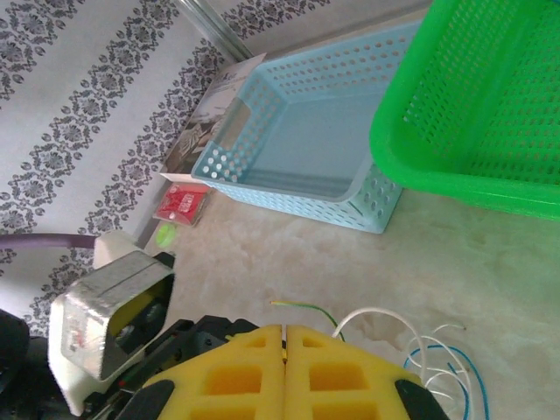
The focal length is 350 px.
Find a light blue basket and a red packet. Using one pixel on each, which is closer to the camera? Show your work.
Light blue basket: pixel (289, 150), depth: about 51.0 cm
Red packet: pixel (181, 205), depth: about 63.5 cm
Depths: 51.0 < 63.5
Closer to the camera: light blue basket
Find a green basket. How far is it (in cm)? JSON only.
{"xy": [465, 129], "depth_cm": 32.1}
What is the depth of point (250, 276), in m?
0.44
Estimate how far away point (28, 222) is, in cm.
59.6
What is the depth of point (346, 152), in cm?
43.0
